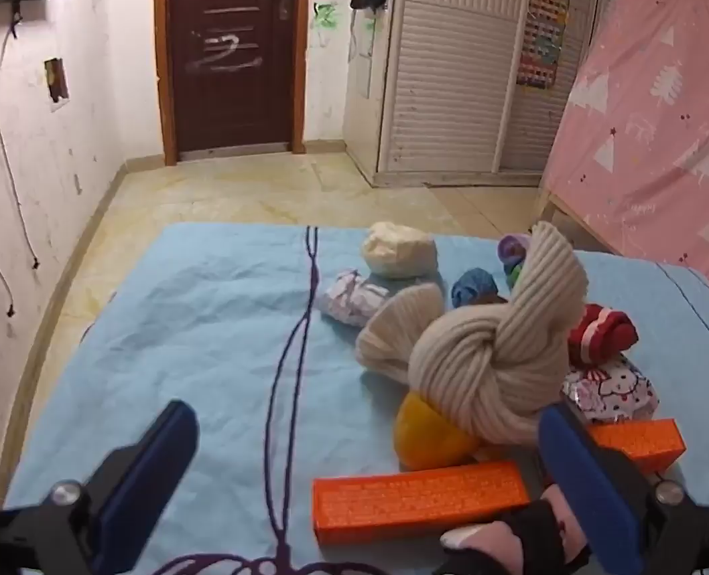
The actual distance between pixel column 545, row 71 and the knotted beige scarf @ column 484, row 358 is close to 2526 mm.
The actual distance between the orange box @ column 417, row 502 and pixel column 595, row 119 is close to 1829 mm.
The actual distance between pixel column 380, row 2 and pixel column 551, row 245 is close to 1962 mm.
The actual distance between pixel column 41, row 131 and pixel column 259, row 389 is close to 1571 mm.
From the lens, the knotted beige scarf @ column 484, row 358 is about 167 mm away.
